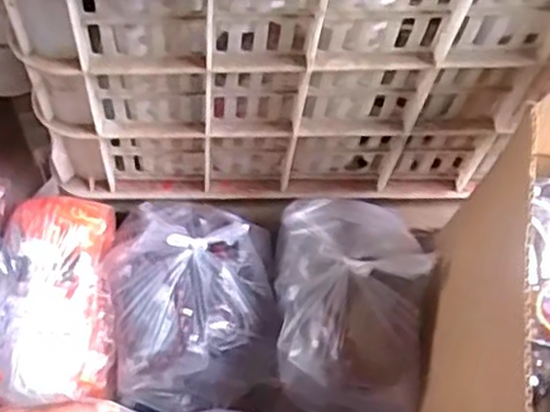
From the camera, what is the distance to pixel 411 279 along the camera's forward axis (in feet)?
1.95

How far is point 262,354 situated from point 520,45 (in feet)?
0.94

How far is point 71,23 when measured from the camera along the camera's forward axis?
457 mm

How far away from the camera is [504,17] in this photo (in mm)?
504

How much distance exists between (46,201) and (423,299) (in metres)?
0.31

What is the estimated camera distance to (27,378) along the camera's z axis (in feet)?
1.82

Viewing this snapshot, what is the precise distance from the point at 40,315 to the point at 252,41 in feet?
0.87

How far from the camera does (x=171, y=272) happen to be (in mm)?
586

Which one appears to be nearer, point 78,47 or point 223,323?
point 78,47

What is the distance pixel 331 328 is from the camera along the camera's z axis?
0.56 metres

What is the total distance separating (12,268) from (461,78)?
1.170ft

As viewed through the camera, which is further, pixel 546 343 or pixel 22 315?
pixel 22 315

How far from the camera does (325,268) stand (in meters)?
0.59

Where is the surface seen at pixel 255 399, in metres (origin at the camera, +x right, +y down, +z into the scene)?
(-0.017, 0.161, 0.633)

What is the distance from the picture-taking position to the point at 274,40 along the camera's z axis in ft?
1.65

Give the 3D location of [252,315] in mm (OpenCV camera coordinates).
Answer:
(-17, 84, 582)

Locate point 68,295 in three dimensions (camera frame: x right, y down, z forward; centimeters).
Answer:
(-16.2, 7.0, 58.3)

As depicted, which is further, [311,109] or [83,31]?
[311,109]

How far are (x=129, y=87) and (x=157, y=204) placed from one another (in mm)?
134

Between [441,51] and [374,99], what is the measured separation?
0.07m

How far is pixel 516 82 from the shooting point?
56.2 centimetres
